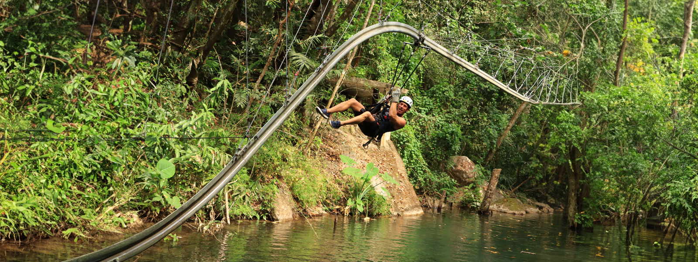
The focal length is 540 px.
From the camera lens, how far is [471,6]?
1898 cm

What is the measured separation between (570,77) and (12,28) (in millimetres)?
15638

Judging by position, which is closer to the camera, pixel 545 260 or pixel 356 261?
pixel 356 261

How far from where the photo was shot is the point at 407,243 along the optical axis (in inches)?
385

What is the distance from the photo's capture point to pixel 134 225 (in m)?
8.17

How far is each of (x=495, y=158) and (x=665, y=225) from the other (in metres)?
7.18

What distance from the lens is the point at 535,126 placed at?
21094mm

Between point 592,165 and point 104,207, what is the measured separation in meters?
12.9

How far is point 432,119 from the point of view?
18891 millimetres

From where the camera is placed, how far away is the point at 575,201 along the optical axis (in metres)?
15.1

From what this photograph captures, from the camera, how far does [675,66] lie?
13875 mm

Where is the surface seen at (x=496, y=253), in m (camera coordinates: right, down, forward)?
(2.64, 2.20, 9.68)

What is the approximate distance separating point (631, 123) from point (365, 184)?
292 inches

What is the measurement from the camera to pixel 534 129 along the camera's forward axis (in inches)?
856

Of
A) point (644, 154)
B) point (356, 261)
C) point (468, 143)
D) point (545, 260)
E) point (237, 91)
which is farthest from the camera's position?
point (468, 143)

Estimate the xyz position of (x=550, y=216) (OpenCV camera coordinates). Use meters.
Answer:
(7.49, 3.17, 20.08)

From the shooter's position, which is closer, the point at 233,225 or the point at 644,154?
the point at 233,225

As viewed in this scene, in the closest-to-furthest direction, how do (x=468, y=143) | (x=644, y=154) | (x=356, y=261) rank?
(x=356, y=261)
(x=644, y=154)
(x=468, y=143)

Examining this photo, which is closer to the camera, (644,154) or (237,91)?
(237,91)

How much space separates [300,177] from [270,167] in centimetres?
87

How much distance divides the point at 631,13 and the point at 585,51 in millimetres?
9604

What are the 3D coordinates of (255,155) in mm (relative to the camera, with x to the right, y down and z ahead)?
(-1870, 486, 10852)

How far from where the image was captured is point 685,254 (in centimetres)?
1146
